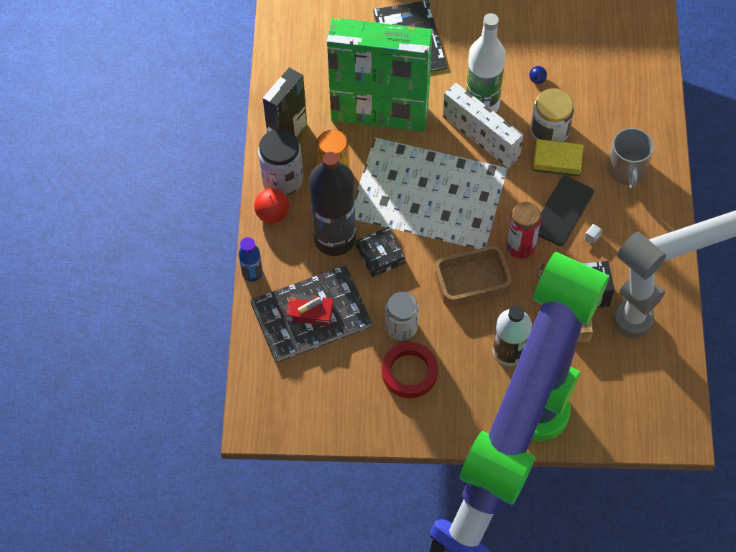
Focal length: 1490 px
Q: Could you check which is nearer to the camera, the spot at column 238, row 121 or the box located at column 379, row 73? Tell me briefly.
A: The closer one is the box located at column 379, row 73.
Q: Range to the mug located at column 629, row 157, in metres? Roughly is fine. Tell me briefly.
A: About 3.2 metres.
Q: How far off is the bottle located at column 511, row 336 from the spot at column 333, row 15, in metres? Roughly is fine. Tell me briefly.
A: Around 0.9 metres.
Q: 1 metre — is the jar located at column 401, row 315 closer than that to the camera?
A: no
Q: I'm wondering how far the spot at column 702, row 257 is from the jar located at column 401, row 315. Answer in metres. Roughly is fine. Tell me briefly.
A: My estimate is 1.3 metres.
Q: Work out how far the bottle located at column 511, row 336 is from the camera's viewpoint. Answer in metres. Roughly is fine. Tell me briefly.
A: That's 2.9 metres.
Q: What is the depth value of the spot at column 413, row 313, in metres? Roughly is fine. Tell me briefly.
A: Roughly 2.9 metres from the viewpoint.
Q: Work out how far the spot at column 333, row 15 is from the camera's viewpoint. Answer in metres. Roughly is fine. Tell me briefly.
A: That's 3.4 metres.
